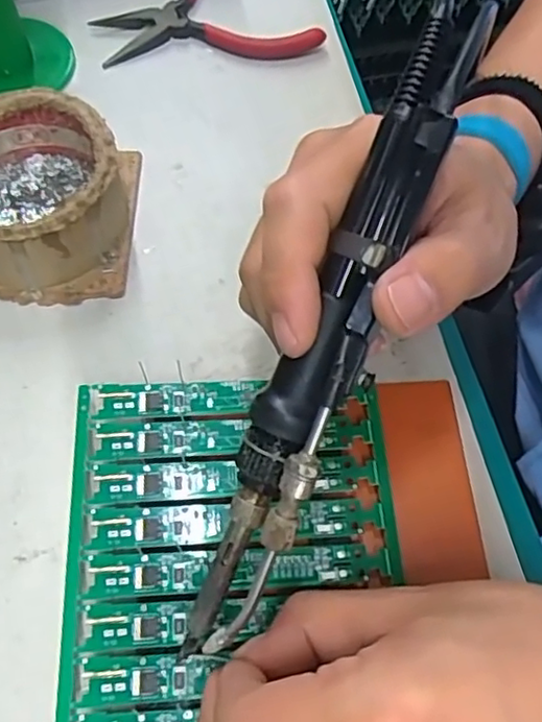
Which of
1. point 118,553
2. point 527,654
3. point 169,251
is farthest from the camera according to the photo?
point 169,251

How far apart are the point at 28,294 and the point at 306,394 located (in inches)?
6.32

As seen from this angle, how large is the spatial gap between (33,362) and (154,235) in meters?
0.08

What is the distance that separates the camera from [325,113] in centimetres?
34.6

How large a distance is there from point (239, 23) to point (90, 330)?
0.667 ft

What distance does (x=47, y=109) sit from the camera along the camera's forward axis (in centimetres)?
29.7

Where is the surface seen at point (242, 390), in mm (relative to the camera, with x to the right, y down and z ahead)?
(-12, 12, 267)

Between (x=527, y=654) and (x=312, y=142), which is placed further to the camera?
(x=312, y=142)

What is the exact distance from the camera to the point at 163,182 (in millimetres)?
329

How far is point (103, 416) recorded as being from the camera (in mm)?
260

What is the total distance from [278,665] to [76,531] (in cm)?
8.9

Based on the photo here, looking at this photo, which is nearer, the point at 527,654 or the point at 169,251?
the point at 527,654

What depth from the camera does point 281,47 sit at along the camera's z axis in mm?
361

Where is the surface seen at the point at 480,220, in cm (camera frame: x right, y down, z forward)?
(6.8, -4.6, 21.2)

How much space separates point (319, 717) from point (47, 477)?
0.15 metres

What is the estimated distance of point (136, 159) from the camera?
1.083ft

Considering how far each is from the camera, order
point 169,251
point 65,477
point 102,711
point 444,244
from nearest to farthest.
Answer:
point 444,244 → point 102,711 → point 65,477 → point 169,251

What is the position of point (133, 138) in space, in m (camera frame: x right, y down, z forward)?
(-0.073, -0.117, 0.338)

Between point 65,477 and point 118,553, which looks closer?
point 118,553

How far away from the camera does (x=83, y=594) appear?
9.11 inches

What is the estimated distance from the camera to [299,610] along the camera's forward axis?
0.683 feet

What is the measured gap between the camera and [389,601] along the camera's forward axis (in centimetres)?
20.0

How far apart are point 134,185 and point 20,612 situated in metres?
0.20
